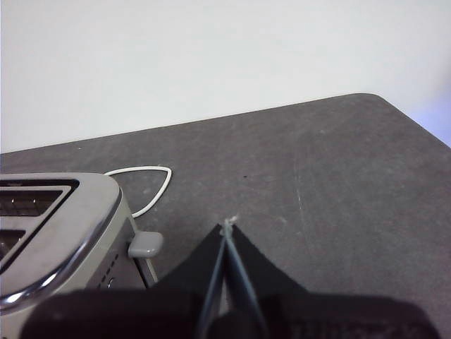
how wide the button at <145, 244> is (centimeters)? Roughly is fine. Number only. 3
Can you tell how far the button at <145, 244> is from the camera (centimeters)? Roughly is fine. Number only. 30
